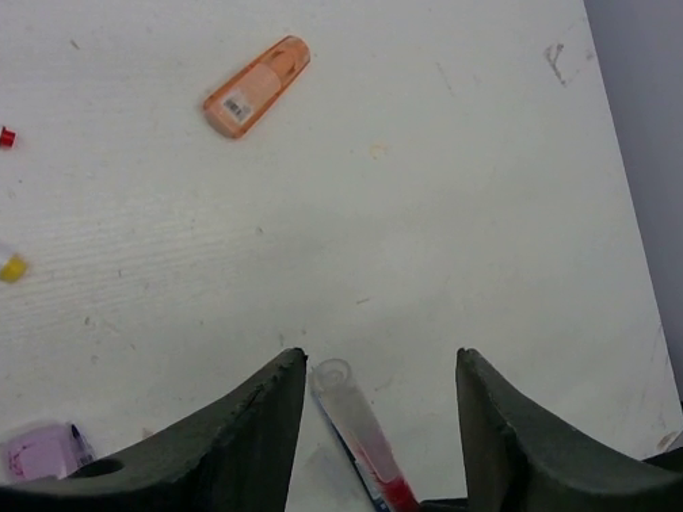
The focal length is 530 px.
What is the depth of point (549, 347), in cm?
47.6
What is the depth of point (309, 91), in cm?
34.5
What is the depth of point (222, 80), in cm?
30.8
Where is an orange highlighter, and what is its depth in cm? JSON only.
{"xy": [255, 87], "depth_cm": 30.6}
